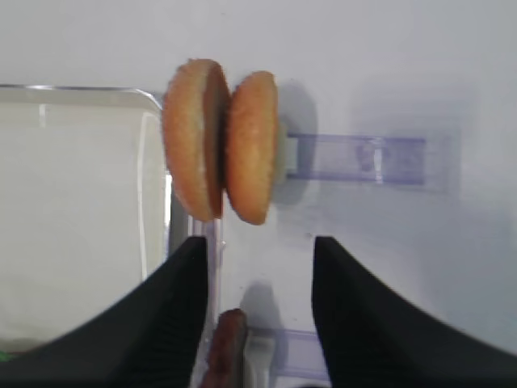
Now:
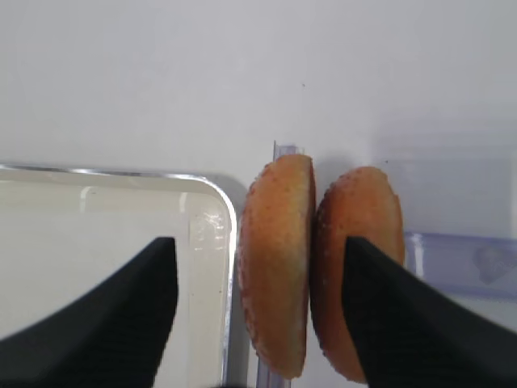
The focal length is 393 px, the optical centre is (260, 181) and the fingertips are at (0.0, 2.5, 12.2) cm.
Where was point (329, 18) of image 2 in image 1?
out of view
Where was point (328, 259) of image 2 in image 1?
[228, 134]
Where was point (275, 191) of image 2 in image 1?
[183, 78]
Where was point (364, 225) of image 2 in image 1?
[251, 105]
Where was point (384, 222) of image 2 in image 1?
[265, 103]
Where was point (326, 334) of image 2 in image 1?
[232, 196]
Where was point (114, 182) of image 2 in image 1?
[69, 98]
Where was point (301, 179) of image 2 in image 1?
[202, 69]
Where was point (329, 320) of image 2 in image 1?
[233, 181]
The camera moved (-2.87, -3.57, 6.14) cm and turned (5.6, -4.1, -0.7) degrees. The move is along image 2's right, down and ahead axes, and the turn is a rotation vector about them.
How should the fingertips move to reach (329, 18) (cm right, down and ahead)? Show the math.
Same point in image 1: out of view, so can't triangulate
Depth by eye ≈ 24.7 cm
Right of the camera = (x − centre x) × depth ÷ focal length = (329 − 260) × 24.7 ÷ 393 = 4.3 cm
Down from the camera = (y − centre y) × depth ÷ focal length = (18 − 181) × 24.7 ÷ 393 = -10.2 cm
From the fingertips = (right, down, depth) − fingertips = (4.3, -10.2, 24.7) − (0.0, 2.5, 12.2) = (4.3, -12.7, 12.5) cm
Is that point where the fingertips would close? no
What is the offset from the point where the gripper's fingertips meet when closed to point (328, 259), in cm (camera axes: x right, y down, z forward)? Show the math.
Same point in image 1: (228, 134)
Lens distortion: small
With the camera's turn undone = (228, 134) rotated by (-5.6, 4.1, 0.7) degrees = (257, 173)
Parallax in y = 173 − 259 = -86 px
Pixels from centre = 173 − 181 = -8 px
Depth = (focal length × move down − pixels from centre × move ahead) ÷ parallax = (393 × (-3.57) − (-8) × 6.14) ÷ (-86) = (-1403.01 − (-49.12)) ÷ (-86) = -1353.89 ÷ (-86) = 15.7 cm
Right of the camera = (x − centre x) × depth ÷ focal length = (328 − 260) × 15.7 ÷ 393 = 2.7 cm
Down from the camera = (y − centre y) × depth ÷ focal length = (259 − 181) × 15.7 ÷ 393 = 3.1 cm
From the fingertips = (right, down, depth) − fingertips = (2.7, 3.1, 15.7) − (0.0, 2.5, 12.2) = (2.7, 0.6, 3.5) cm
Is that point where the fingertips would close? no
